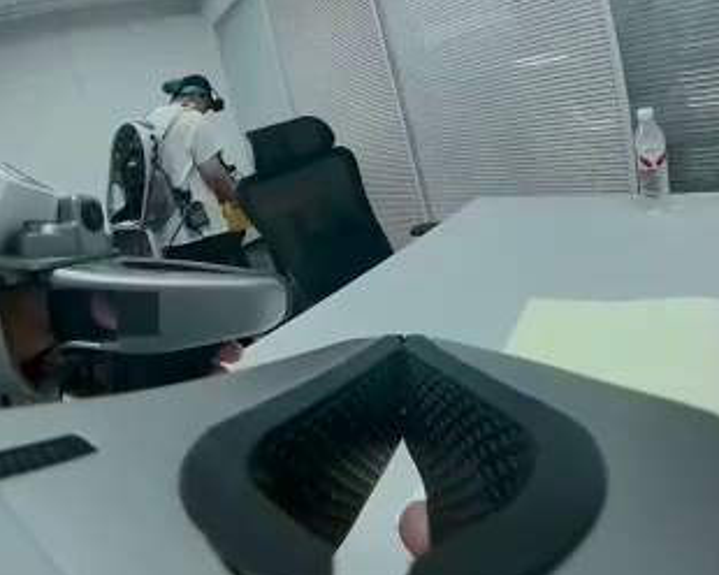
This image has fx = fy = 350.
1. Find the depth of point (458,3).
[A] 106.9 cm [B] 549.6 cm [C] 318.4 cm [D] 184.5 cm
[A]
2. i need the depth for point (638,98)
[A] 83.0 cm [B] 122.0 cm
[A]
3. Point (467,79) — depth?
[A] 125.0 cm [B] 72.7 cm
[A]
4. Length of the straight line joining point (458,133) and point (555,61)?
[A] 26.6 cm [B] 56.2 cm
[B]
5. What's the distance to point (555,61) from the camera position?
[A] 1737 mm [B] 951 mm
[B]
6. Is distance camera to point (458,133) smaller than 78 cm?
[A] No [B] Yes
[A]
